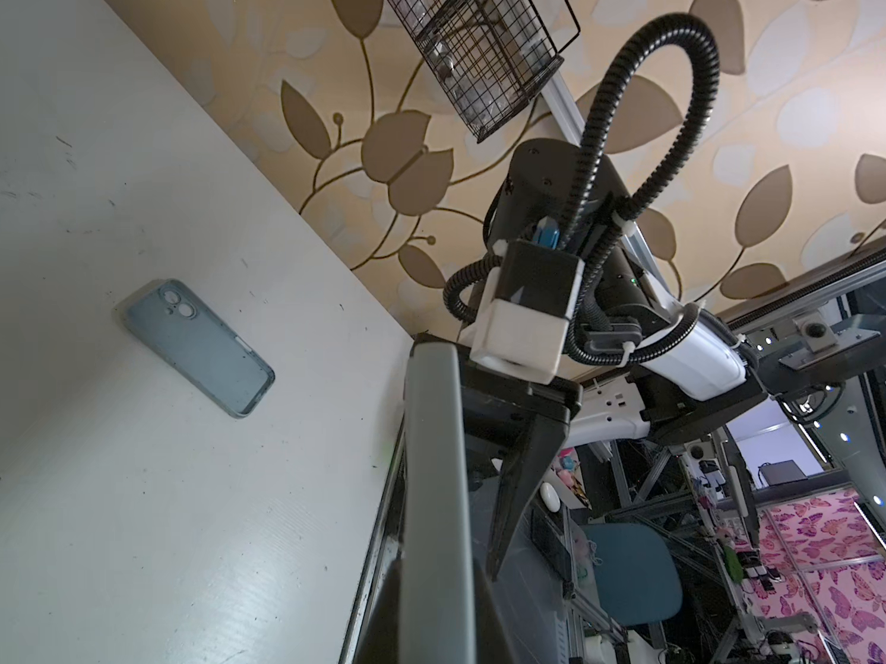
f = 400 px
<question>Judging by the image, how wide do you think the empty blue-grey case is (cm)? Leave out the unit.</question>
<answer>7.5</answer>
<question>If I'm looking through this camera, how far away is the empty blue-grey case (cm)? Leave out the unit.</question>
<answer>42.4</answer>
